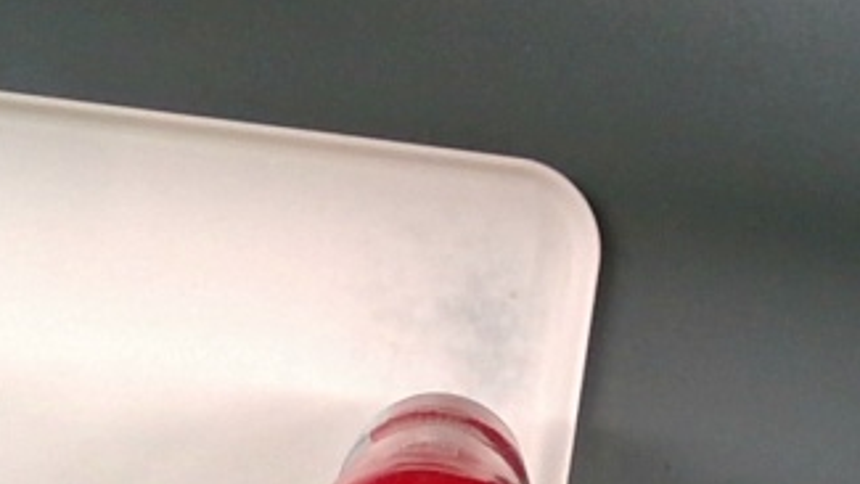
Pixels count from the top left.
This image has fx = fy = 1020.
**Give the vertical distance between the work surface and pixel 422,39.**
0.0 centimeters

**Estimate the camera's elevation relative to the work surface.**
40.0 centimeters

